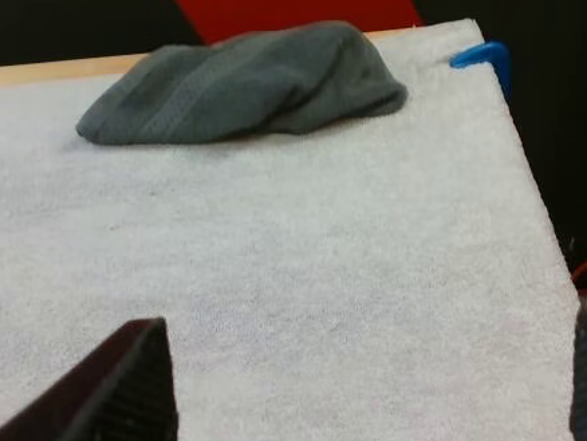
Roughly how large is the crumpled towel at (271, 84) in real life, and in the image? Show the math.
Real size ≈ 26.7 cm
Endpoints: (85, 113), (387, 67)
Size in pixels = √((387 - 85)² + (113 - 67)²) = 305 px
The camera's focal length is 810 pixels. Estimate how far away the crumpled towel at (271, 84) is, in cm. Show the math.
Depth = focal length × real size / size in pixels = 810 × 26.7 / 305 = 70.9 cm
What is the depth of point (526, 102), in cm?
109.4
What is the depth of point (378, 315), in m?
0.531
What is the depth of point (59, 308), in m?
0.562
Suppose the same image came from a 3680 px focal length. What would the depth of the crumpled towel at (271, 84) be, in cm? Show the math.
Depth = focal length × real size / size in pixels = 3680 × 26.7 / 305 = 322.2 cm
